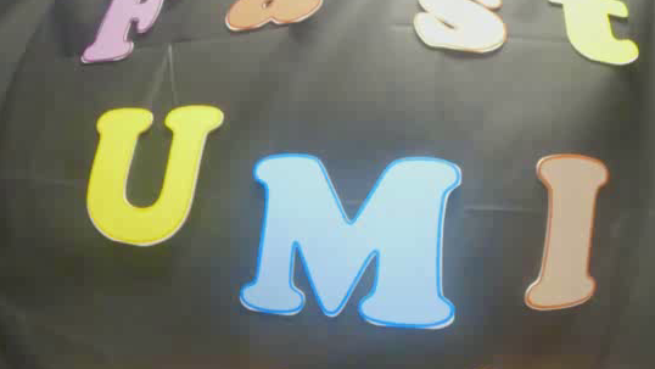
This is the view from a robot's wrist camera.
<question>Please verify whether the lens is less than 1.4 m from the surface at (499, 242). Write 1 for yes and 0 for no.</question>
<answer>1</answer>
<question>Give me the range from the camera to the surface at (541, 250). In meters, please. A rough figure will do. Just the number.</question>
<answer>0.58</answer>
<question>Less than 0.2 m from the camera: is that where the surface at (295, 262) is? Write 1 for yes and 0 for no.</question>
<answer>0</answer>
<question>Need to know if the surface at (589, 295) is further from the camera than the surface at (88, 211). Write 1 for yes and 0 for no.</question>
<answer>0</answer>
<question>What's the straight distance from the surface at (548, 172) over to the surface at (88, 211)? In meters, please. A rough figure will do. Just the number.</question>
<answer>0.89</answer>
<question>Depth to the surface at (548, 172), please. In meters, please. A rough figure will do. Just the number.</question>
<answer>0.62</answer>
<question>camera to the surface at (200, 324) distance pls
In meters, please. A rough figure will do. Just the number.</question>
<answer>0.62</answer>
